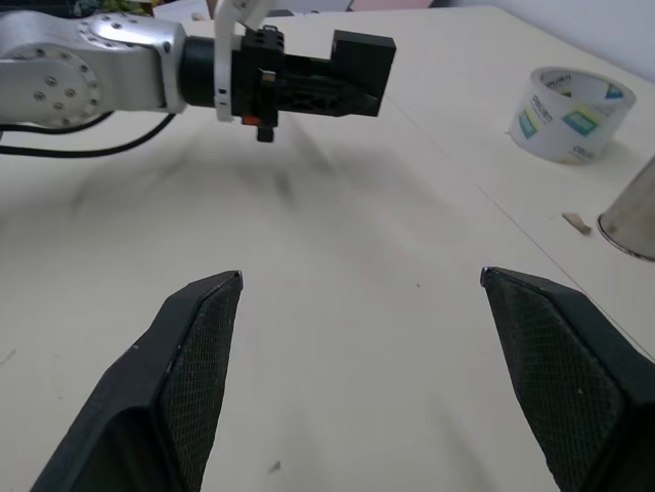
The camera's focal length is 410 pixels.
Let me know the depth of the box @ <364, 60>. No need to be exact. 27 cm
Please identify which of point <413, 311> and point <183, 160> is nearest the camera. point <413, 311>
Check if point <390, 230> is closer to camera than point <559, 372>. no
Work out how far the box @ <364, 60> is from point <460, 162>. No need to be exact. 16 cm
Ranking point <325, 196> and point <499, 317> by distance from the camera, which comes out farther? point <325, 196>
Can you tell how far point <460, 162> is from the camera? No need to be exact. 38 cm
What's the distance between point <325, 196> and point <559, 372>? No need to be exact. 27 cm
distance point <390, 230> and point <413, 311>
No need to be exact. 8 cm
